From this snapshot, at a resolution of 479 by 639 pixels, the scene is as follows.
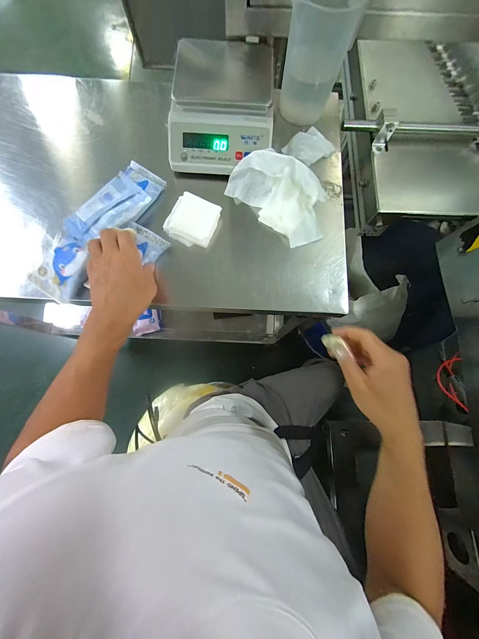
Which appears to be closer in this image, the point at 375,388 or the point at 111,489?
the point at 111,489

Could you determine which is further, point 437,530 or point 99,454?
point 437,530

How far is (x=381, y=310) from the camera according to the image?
71.8 cm

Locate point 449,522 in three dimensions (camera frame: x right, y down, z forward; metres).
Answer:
(0.590, 0.572, 0.698)

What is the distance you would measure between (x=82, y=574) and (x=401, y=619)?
36.2 cm

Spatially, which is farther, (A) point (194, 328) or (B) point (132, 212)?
(A) point (194, 328)

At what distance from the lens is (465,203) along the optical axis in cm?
57.4

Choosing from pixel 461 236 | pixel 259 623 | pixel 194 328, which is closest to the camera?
pixel 259 623

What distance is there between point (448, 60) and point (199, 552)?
1.026 m

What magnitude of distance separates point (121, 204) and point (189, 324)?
62.4 centimetres

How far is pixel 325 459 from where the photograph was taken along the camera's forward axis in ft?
3.544

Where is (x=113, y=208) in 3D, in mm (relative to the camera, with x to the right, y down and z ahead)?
(-217, -190, 426)

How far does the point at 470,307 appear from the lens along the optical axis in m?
0.513

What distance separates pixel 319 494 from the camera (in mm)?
635

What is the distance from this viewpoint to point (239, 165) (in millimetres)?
449

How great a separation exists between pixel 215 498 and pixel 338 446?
3.366 ft

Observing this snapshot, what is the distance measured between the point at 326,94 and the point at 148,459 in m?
0.648

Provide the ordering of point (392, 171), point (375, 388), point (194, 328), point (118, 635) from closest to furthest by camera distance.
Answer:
point (118, 635) < point (375, 388) < point (392, 171) < point (194, 328)

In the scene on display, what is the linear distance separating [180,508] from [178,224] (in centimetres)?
40.6

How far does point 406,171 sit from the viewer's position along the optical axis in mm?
615

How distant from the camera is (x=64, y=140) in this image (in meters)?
1.260

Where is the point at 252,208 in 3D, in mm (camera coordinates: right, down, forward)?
(25, -211, 472)

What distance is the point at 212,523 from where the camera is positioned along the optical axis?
0.606 ft
